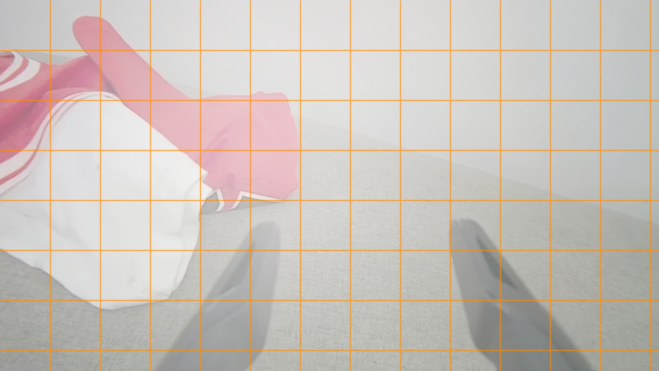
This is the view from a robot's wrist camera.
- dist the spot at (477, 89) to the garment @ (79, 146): 50.4cm
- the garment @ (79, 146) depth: 23.7cm
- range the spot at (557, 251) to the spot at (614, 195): 42.6cm
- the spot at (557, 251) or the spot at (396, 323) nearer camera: the spot at (396, 323)
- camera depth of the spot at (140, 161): 23.1cm
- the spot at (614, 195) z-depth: 68.1cm
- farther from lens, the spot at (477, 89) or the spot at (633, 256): the spot at (477, 89)
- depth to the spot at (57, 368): 20.7cm
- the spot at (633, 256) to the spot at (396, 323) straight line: 28.3cm
